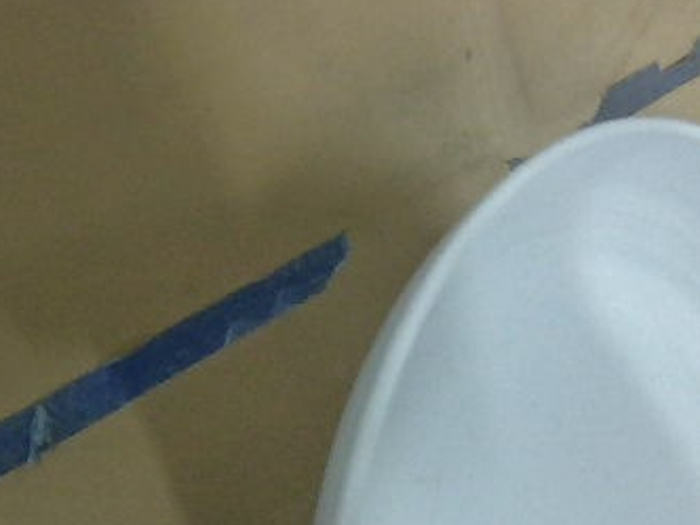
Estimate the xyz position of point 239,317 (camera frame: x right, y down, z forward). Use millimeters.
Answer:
(-23, 12, 206)

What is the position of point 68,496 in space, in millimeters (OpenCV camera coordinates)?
(-56, 46, 188)

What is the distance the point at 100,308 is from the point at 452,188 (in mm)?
92

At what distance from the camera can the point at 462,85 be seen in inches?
9.28

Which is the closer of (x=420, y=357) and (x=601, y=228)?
(x=420, y=357)

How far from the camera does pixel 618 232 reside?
0.216 m

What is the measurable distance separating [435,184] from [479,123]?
1.9 cm

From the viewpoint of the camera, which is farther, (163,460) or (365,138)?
(365,138)

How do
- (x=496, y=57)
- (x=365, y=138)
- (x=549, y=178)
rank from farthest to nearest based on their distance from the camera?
(x=496, y=57) > (x=365, y=138) > (x=549, y=178)

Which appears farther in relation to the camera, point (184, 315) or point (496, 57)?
point (496, 57)

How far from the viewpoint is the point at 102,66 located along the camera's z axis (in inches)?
7.22

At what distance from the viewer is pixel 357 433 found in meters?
0.156

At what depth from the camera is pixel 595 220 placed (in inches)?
8.29

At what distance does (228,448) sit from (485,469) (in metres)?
0.054

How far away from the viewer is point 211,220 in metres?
0.200

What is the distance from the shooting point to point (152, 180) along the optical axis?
19.2cm

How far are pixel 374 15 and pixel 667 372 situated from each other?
10.4cm

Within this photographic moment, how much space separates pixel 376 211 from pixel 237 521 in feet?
0.249

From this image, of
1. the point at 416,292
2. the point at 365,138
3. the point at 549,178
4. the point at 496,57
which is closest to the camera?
the point at 416,292

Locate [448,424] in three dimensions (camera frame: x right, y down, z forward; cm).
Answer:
(1.9, 3.2, 19.4)

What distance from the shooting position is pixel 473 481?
0.651 ft

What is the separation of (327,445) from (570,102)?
0.353 feet

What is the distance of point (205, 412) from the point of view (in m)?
0.204
